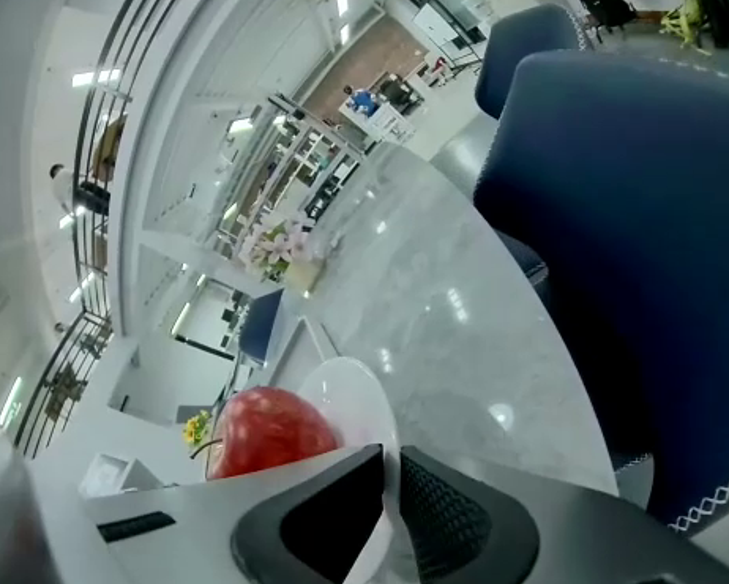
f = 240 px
<question>What depth would a depth sensor at the camera report for the point at column 494, row 322? Measure in inches. Round it. Answer in JSON.</question>
<answer>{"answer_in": 6}</answer>
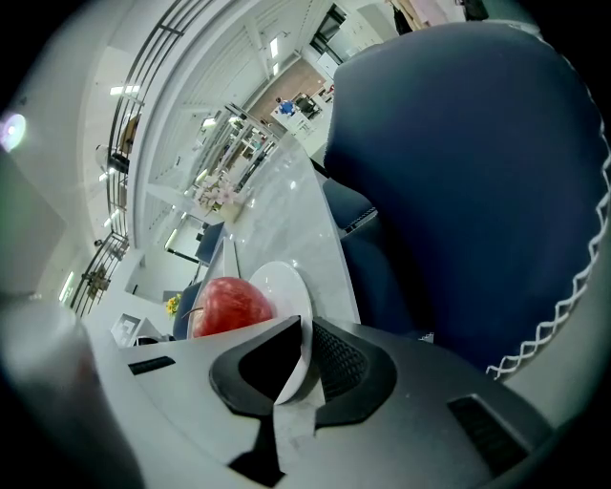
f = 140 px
<question>What depth would a depth sensor at the camera report for the point at column 197, row 135? Measure in inches. Round it. Answer in JSON.</question>
<answer>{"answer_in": 109}</answer>
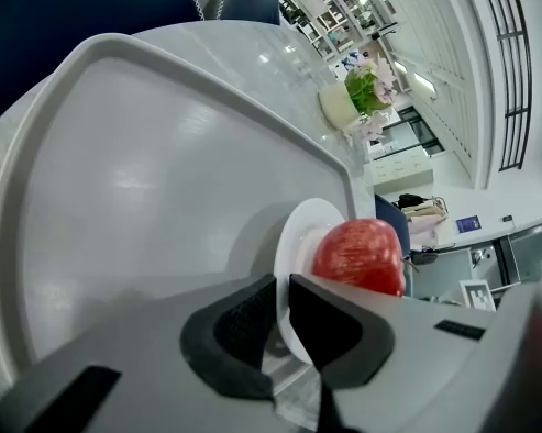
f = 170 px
<question>What depth would a depth sensor at the camera report for the point at column 272, row 44? Measure in inches. Round it. Answer in JSON.</question>
<answer>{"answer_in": 10}</answer>
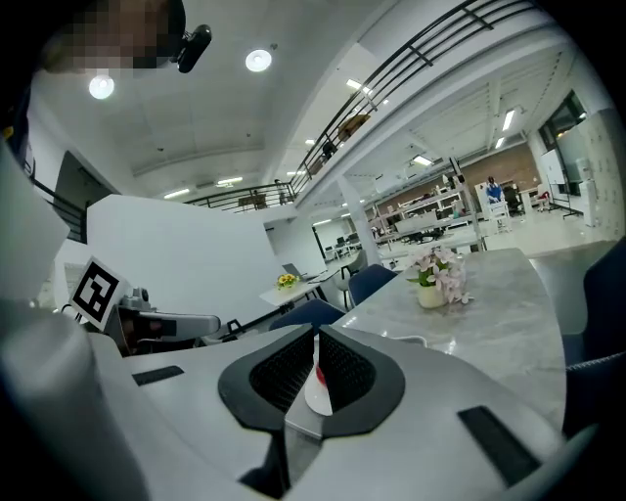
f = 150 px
<question>What depth would a depth sensor at the camera report for the point at column 361, row 157? Measure in inches. Round it. Answer in JSON.</question>
<answer>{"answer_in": 98}</answer>
